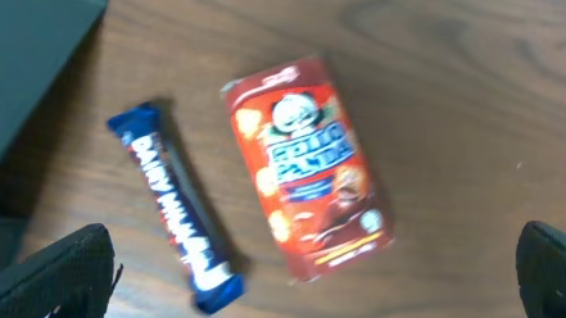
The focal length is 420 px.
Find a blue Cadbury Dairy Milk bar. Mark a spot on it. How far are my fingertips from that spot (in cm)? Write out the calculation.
Where the fingertips would meet: at (308, 256), depth ≈ 9.5 cm
Blue Cadbury Dairy Milk bar: at (217, 285), depth ≈ 26.6 cm
Ahead = object depth − fingertip depth = 26.6 − 9.5 = 17.1 cm
Right of the fingertips ≈ -5.9 cm
Down from the fingertips ≈ 8.2 cm
Straight-line distance = √(ahead² + right² + down²) = √(17.1² + (-5.9)² + 8.2²) = 19.9 cm
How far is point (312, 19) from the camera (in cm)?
35.9
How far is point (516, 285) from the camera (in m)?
0.324
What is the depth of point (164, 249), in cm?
28.8
